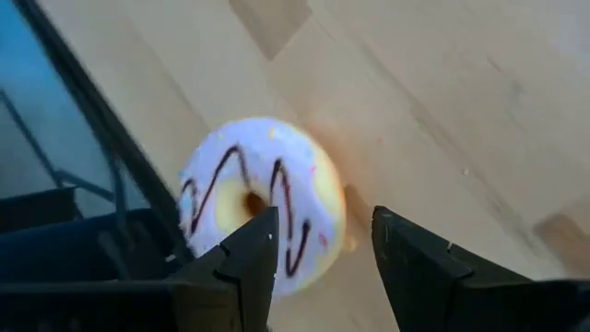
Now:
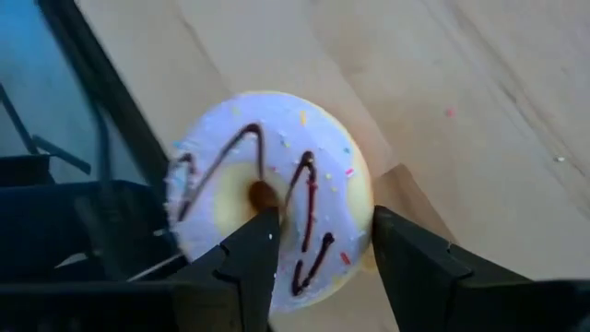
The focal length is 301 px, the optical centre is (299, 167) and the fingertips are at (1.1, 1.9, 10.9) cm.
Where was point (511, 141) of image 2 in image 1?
[428, 160]
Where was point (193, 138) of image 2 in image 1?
[191, 166]
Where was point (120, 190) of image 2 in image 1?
[132, 222]
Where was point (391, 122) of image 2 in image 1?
[337, 150]
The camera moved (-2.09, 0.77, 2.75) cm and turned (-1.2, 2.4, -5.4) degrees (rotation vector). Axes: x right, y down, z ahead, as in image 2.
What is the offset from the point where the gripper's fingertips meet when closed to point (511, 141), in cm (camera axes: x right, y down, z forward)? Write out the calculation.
Match in image 1: (428, 160)
Lens distortion: small
Without the rotation = (428, 160) rotated by (1.2, -2.4, 5.4) degrees = (414, 165)
Shift in x = 414 - 511 = -97 px
Pixels from centre = 414 - 299 = 115 px
Depth = (focal length * move right - pixels from centre * move ahead) / shift = (301 * (-2.09) - 115 * 2.75) / (-97) = (-629.09 - 316.25) / (-97) = -945.34 / (-97) = 9.7 cm
Right of the camera = (x - centre x) * depth / focal length = (511 - 299) * 9.7 / 301 = 6.8 cm
Down from the camera = (y - centre y) * depth / focal length = (141 - 167) * 9.7 / 301 = -0.8 cm
From the fingertips = (right, down, depth) - fingertips = (6.8, -0.8, 9.7) - (1.1, 1.9, 10.9) = (5.7, -2.7, -1.2) cm
Would the fingertips close on that exact spot? no
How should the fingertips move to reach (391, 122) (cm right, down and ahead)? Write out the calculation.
Match in image 1: (337, 150)
Lens distortion: small
Without the rotation = (337, 150) rotated by (1.2, -2.4, 5.4) degrees = (326, 147)
Shift in x = 326 - 391 = -65 px
Pixels from centre = 326 - 299 = 27 px
Depth = (focal length * move right - pixels from centre * move ahead) / shift = (301 * (-2.09) - 27 * 2.75) / (-65) = (-629.09 - 74.25) / (-65) = -703.34 / (-65) = 10.8 cm
Right of the camera = (x - centre x) * depth / focal length = (391 - 299) * 10.8 / 301 = 3.3 cm
Down from the camera = (y - centre y) * depth / focal length = (122 - 167) * 10.8 / 301 = -1.6 cm
From the fingertips = (right, down, depth) - fingertips = (3.3, -1.6, 10.8) - (1.1, 1.9, 10.9) = (2.2, -3.5, -0.1) cm
Would the fingertips close on that exact spot? no
